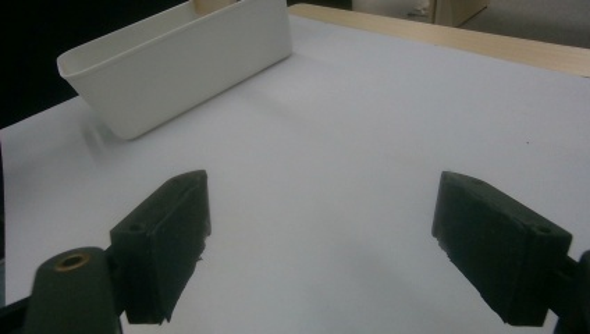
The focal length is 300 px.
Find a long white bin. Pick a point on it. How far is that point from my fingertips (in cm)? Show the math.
Where the fingertips would meet: pixel (318, 184), depth ~ 11.2 cm
Long white bin: pixel (156, 66), depth ~ 33.4 cm
Forward = object depth - fingertip depth = 33.4 - 11.2 = 22.2 cm
Right of the fingertips ~ -16.2 cm
Down from the fingertips ~ -11.8 cm
Straight-line distance = sqrt(forward**2 + right**2 + down**2) = sqrt(22.2**2 + (-16.2)**2 + (-11.8)**2) = 29.9 cm
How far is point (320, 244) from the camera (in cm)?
21.7
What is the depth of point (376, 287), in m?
0.19
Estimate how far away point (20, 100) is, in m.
0.51
